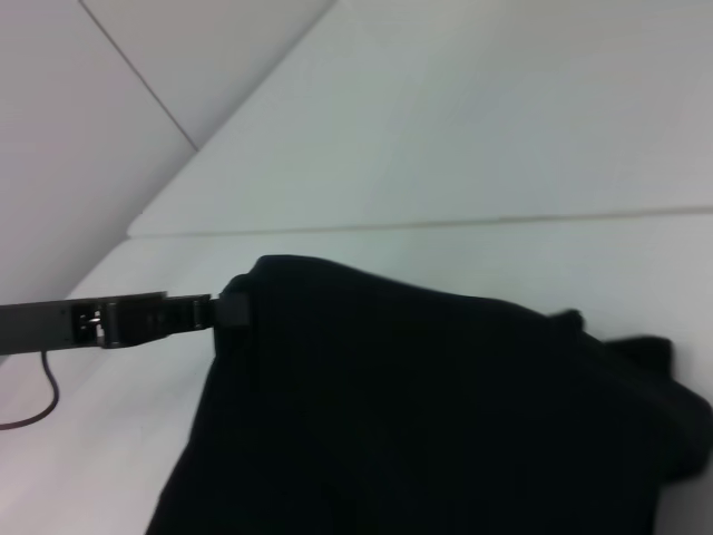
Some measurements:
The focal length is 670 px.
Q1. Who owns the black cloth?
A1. I can't tell who owns the black cloth from a photo.

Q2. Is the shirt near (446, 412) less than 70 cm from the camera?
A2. Yep.

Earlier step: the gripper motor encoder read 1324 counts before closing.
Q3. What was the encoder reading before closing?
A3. The encoder read 1324 counts before closing.

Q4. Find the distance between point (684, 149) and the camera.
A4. About 42.4 cm.

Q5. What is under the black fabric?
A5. A pale, whitish surface.

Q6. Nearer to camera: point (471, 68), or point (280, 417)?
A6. Point (280, 417).

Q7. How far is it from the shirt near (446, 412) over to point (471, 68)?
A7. About 42.8 cm.

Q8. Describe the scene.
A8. A large piece of black fabric lies on a pale, whitish surface with a thin seam running across it. A dark gripper reaches in from the left edge and meets the fabric's upper left corner, with a thin cable hanging below it.

